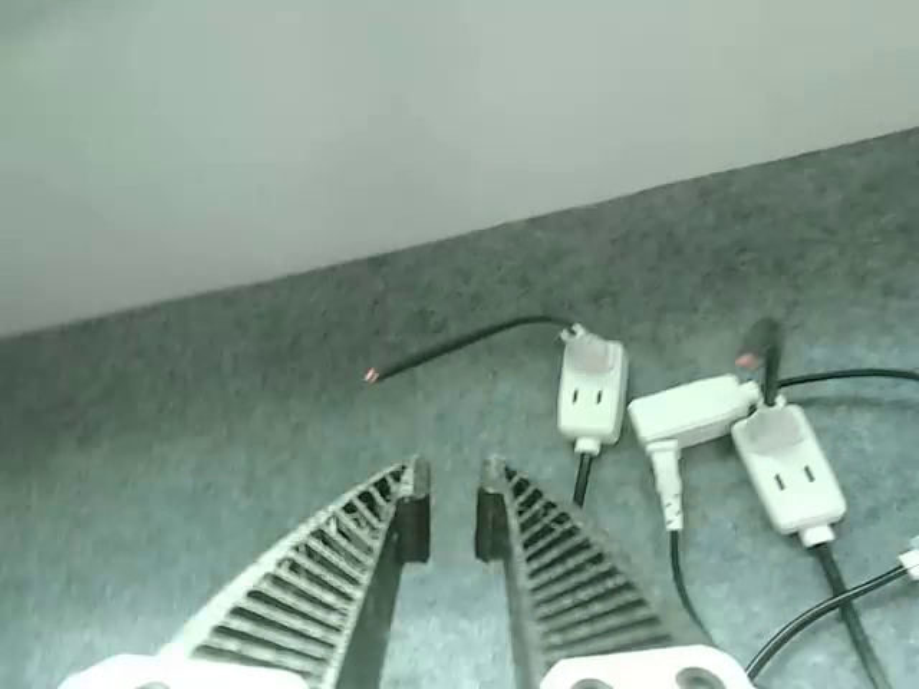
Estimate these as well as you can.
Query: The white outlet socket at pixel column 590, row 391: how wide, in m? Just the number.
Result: 0.033
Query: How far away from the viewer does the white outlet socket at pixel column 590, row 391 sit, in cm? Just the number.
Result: 31.4
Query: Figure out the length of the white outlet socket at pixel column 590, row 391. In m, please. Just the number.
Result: 0.058
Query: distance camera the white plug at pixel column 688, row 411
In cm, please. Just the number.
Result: 28.5
